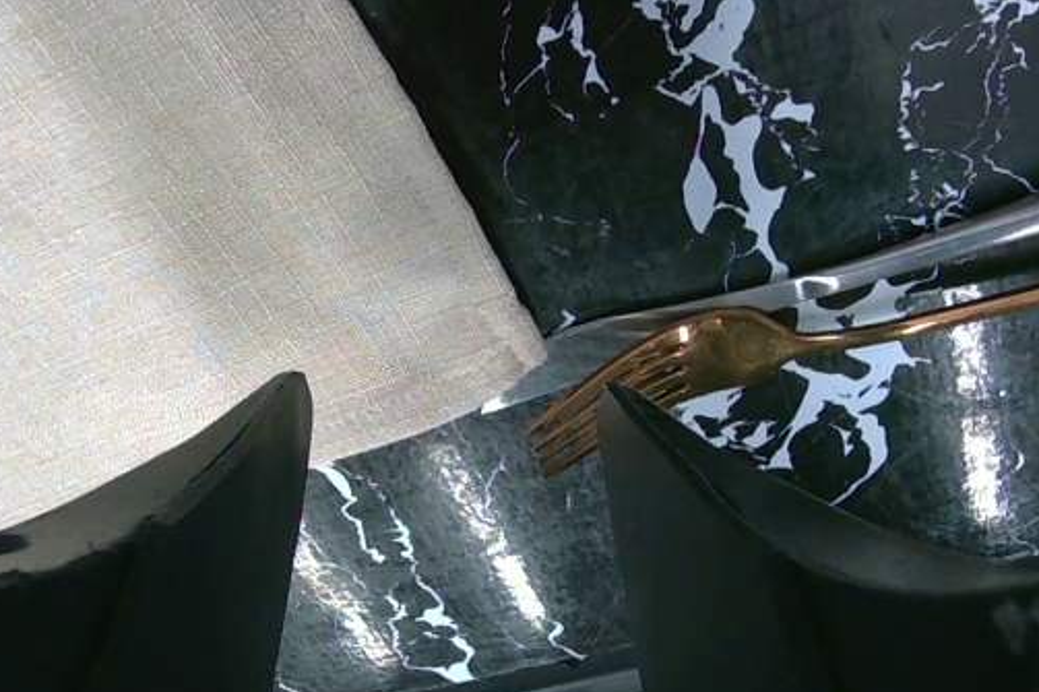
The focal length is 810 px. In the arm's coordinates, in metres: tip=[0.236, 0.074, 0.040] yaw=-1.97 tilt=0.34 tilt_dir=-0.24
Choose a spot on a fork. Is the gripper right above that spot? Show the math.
Fork: pixel (721, 348)
Spot straight below the gripper: (456, 309)
Error right in the picture: about 0.059 m
Error up in the picture: about -0.008 m
Picture right, in the arm's axes = (cos(yaw), sin(yaw)) = (cos(-1.97), sin(-1.97)) = (-0.389, -0.921)
Picture up, in the arm's axes = (-sin(yaw), cos(yaw)) = (0.921, -0.389)
Move = error right * picture right + error up * picture up = 0.059 * (-0.389, -0.921) + (-0.008) * (0.921, -0.389) = (-0.030, -0.051) m
Target = tip + move = (0.236, 0.074) + (-0.030, -0.051) = (0.206, 0.023) m
Distance to move = sqrt((-0.030)^2 + (-0.051)^2) = 0.059 m
Lined up (within 0.02 m)? 0.059 >= 0.02, so no
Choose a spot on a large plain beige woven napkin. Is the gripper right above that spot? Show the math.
Large plain beige woven napkin: pixel (114, 176)
Spot straight below the gripper: (456, 309)
Error right in the picture: about -0.068 m
Error up in the picture: about 0.031 m
Picture right, in the arm's axes = (cos(yaw), sin(yaw)) = (cos(-1.97), sin(-1.97)) = (-0.389, -0.921)
Picture up, in the arm's axes = (-sin(yaw), cos(yaw)) = (0.921, -0.389)
Move = error right * picture right + error up * picture up = -0.068 * (-0.389, -0.921) + 0.031 * (0.921, -0.389) = (0.055, 0.051) m
Target = tip + move = (0.236, 0.074) + (0.055, 0.051) = (0.291, 0.125) m
Distance to move = sqrt(0.055^2 + 0.051^2) = 0.075 m
Lined up (within 0.02 m)? 0.075 >= 0.02, so no
